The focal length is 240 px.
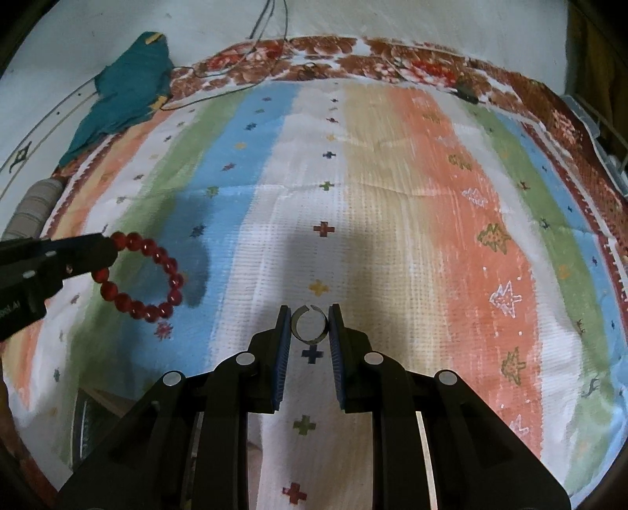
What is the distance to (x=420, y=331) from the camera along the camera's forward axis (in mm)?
174

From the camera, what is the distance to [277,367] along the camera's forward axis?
0.076m

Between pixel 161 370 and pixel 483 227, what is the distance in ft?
1.165

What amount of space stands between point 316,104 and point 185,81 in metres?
0.571

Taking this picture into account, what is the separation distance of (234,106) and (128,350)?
1.577 feet

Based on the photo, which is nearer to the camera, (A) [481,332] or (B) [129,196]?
(A) [481,332]

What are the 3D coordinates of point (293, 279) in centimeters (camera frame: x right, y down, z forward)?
(-1.7, 2.0, 20.6)

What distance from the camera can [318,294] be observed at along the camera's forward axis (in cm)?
19.7

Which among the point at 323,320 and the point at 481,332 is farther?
the point at 481,332

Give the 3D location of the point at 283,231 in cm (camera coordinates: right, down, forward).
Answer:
(-2.9, -2.5, 23.2)

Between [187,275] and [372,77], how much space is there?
0.604 meters

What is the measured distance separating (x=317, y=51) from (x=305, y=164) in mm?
599

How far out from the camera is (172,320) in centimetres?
19.2

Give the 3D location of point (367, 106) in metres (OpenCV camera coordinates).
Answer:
(0.101, -0.279, 0.379)

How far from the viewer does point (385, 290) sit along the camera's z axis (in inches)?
7.65

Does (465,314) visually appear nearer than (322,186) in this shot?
Yes

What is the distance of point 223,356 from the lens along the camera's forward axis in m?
0.175

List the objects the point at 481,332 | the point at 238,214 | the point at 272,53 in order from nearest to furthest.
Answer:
the point at 481,332
the point at 238,214
the point at 272,53

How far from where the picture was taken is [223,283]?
209 millimetres

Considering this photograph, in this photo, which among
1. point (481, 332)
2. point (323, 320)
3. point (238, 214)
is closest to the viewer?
point (323, 320)

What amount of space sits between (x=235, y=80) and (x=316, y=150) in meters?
0.487

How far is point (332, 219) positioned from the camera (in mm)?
235

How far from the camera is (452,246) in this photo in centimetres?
21.1
